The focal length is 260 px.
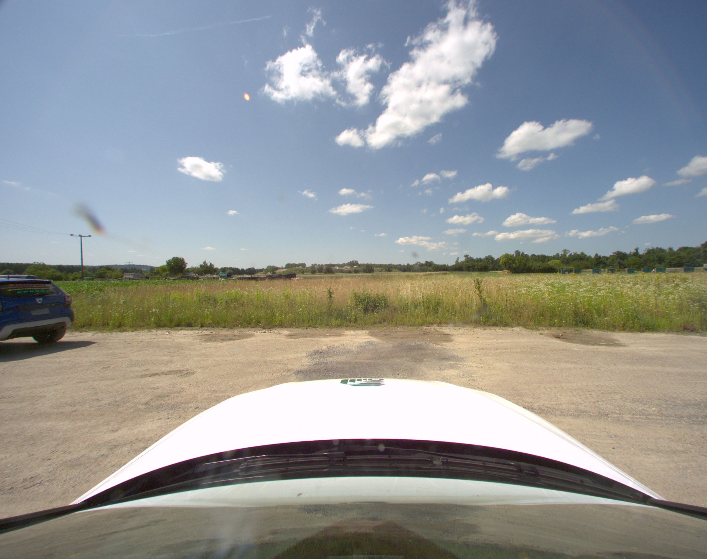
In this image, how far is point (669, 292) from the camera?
30.1 ft

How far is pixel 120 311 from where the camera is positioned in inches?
356

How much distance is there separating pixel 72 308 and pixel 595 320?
13.8 metres

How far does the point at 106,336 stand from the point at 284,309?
15.9 ft

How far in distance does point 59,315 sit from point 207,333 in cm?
307

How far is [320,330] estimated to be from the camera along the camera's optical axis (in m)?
7.62

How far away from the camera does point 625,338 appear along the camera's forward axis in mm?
6217

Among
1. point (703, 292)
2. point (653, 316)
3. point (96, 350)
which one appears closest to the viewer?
point (96, 350)

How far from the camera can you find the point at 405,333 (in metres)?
7.04

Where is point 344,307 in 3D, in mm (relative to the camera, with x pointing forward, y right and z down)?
(9390, -504, 1022)

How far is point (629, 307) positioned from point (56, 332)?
15034 mm

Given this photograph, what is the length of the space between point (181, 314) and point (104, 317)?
2576 mm

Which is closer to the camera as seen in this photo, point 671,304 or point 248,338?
point 248,338

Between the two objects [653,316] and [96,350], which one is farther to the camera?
[653,316]

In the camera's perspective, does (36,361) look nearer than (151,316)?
Yes

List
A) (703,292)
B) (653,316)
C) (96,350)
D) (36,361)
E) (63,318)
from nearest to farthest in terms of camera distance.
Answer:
(36,361)
(96,350)
(63,318)
(653,316)
(703,292)

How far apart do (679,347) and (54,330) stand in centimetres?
1377

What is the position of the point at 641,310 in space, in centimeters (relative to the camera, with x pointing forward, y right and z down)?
(751, 803, 91)

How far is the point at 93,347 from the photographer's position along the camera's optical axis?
6010mm

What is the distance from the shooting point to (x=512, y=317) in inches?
303

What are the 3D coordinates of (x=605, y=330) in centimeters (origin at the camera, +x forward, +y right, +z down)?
(685, 640, 135)

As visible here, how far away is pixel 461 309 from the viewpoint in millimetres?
8458

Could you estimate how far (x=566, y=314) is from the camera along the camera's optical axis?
7.88 meters
